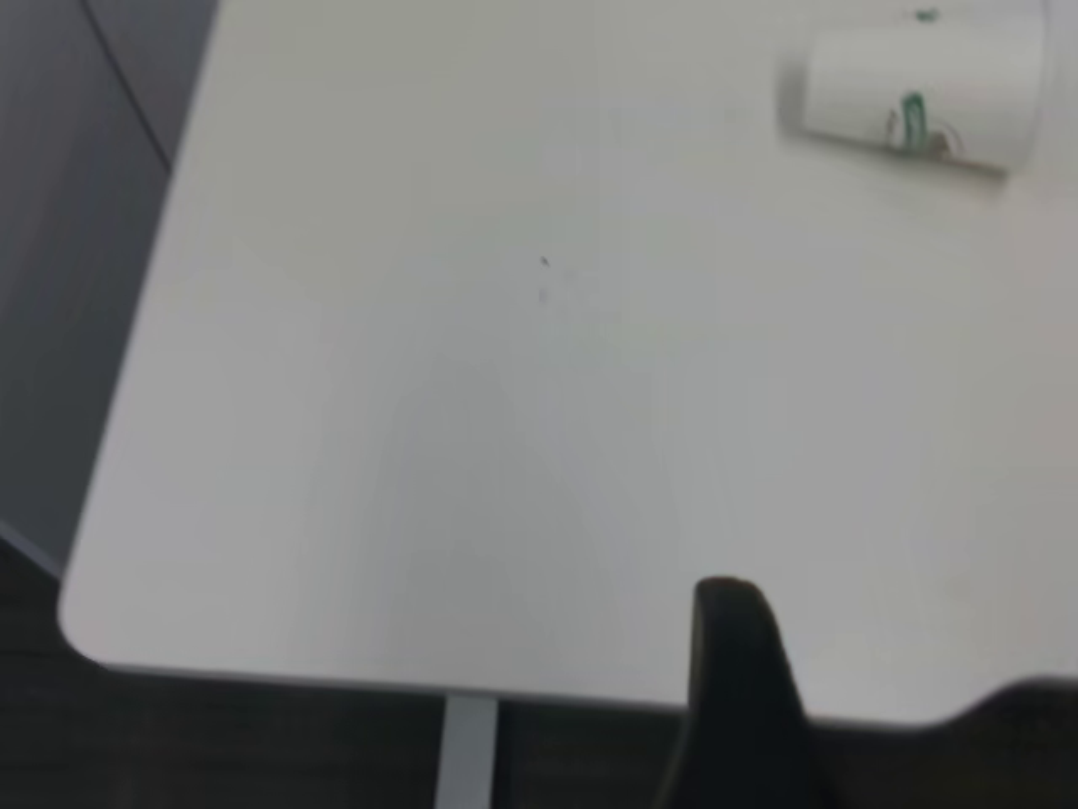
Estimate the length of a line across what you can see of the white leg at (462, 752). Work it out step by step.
True span ≈ 6.2 cm
Edges: (442, 751), (494, 756)
Span in the image = sqrt((494 - 442)^2 + (756 - 751)^2) = 52 px
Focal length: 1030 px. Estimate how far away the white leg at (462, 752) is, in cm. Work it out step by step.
Depth = focal length * true span / span in the image = 1030 * 6.2 / 52 = 122.8 cm
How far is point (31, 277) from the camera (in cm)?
94.7
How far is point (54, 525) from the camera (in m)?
1.093
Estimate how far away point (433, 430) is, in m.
0.531
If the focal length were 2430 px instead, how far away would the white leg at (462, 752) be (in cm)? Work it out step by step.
Depth = focal length * true span / span in the image = 2430 * 6.2 / 52 = 289.7 cm
